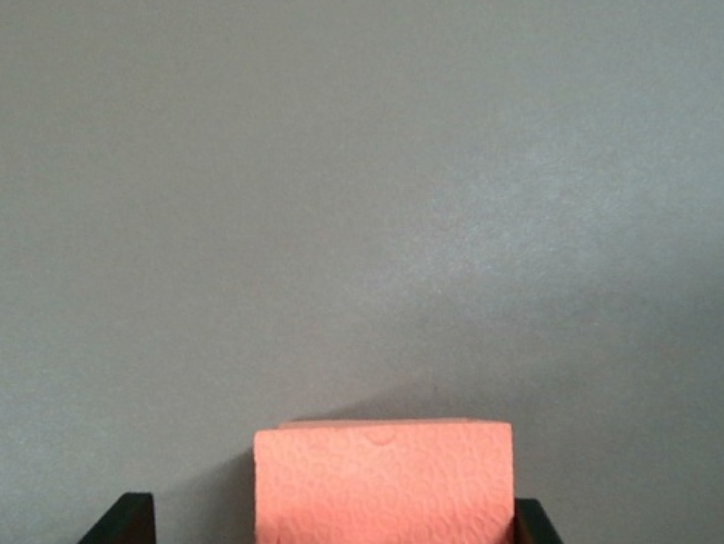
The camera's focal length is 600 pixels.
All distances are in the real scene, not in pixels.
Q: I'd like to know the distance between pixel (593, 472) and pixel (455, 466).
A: They're about 87 millimetres apart.
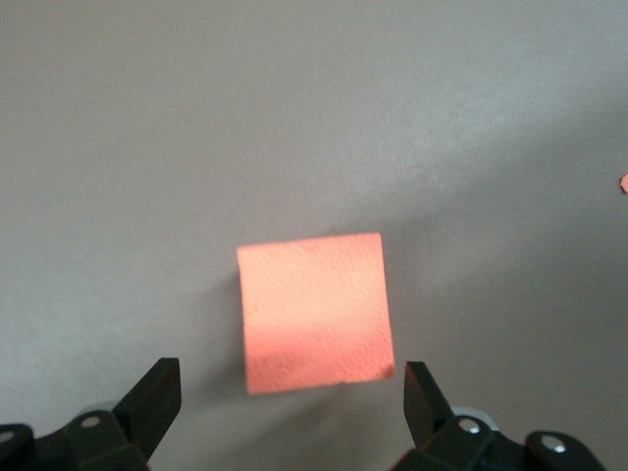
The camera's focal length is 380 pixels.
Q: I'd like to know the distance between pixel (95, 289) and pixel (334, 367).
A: They're about 142 millimetres apart.
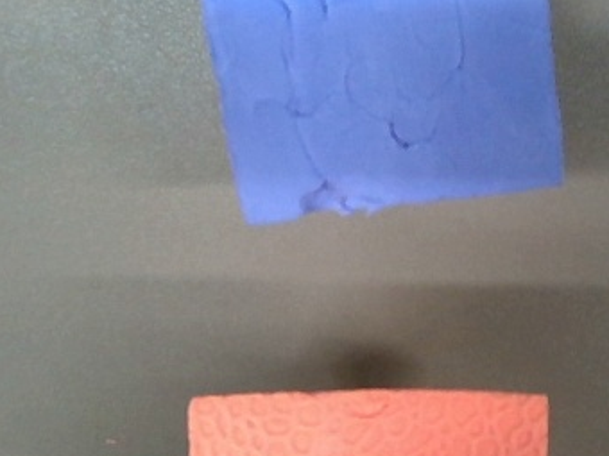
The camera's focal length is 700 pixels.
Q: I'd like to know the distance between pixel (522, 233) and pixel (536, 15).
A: They're about 80 millimetres apart.
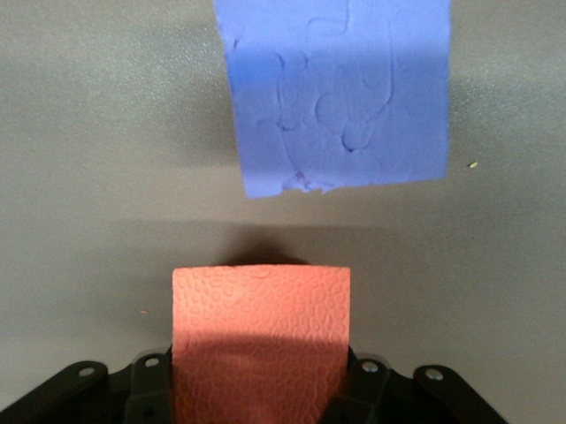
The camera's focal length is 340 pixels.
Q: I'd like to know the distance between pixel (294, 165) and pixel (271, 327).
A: They're about 53 millimetres apart.
